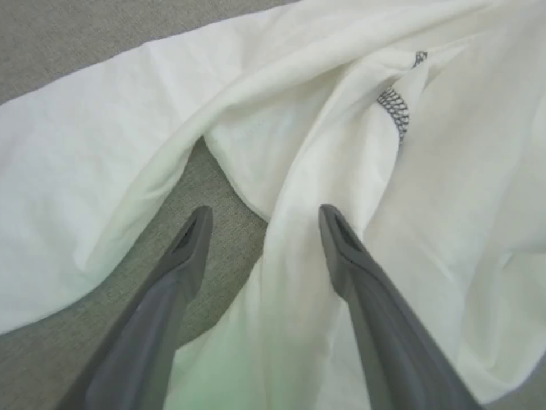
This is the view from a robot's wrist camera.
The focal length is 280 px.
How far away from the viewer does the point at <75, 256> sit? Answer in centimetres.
11.7 cm
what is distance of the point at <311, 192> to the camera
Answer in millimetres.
117 mm
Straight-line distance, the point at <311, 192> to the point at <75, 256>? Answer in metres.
0.107 m
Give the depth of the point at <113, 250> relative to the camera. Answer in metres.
0.117 m
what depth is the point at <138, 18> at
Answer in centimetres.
14.5 cm
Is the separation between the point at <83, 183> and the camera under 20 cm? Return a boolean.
true
